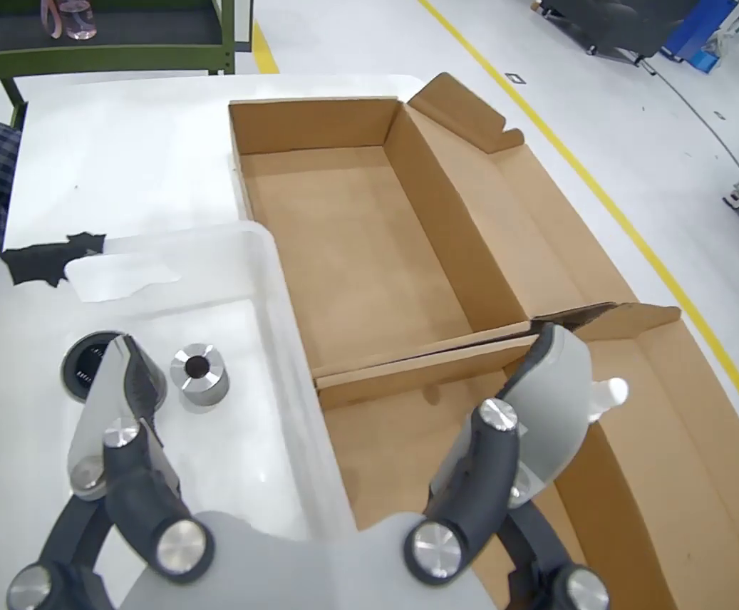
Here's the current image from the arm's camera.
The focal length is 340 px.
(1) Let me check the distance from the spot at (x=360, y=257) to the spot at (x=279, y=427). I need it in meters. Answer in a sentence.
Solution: I get 0.20 m.
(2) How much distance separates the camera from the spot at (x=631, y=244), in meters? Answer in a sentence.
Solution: The spot at (x=631, y=244) sits about 1.66 m away.
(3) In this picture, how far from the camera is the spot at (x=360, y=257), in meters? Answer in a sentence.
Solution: It's roughly 0.38 m from the lens.
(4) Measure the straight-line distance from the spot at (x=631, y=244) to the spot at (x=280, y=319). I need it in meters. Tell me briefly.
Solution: Just about 1.92 m.
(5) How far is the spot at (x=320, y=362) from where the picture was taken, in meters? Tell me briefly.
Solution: Approximately 0.31 m.
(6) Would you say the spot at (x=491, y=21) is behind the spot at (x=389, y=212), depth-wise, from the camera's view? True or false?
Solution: true
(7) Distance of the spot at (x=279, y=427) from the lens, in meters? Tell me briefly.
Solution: Somewhere near 0.28 m.
